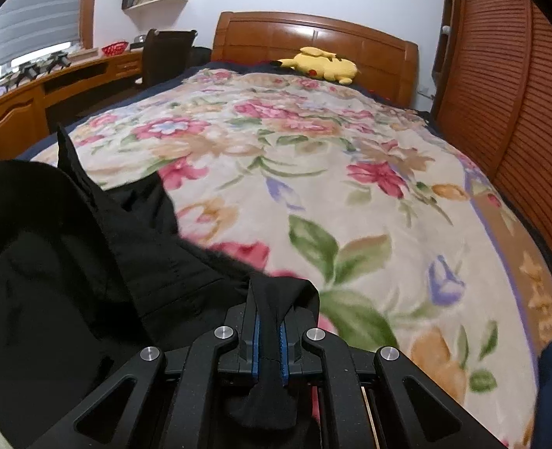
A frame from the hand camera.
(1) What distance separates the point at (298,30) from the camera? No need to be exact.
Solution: about 126 cm
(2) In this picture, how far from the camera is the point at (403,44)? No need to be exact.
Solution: about 115 cm
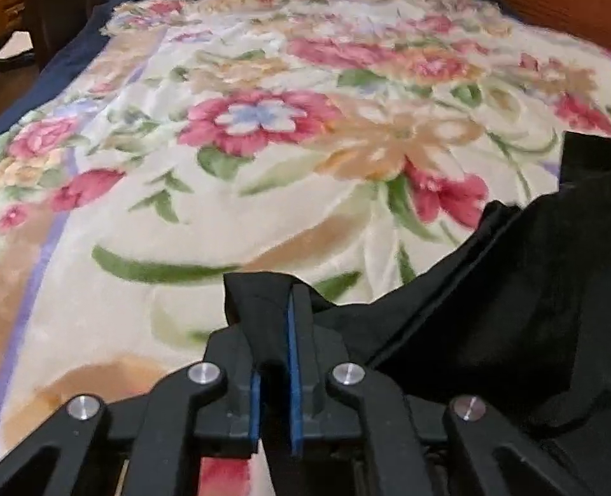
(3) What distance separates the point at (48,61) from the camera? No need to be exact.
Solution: about 78 cm
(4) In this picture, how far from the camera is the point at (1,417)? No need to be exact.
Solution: about 19 cm
